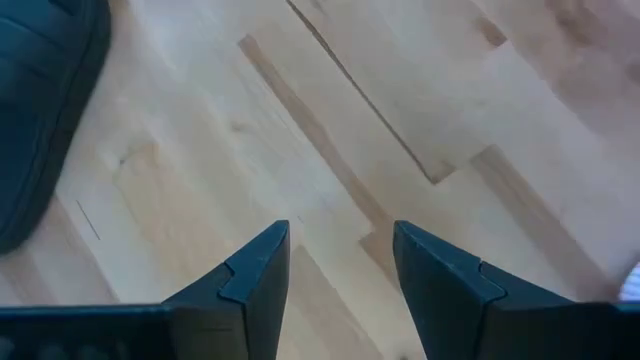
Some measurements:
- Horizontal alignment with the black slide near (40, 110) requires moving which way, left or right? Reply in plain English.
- Compared with the jaws, the black slide near (40, 110) is off to the left.
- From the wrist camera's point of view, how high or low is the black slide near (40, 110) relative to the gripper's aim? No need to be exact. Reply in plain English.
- Seen from the wrist camera, the black slide near (40, 110) sits off the gripper axis vertically, at 24 mm up.
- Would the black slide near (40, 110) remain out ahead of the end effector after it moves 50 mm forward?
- Yes.
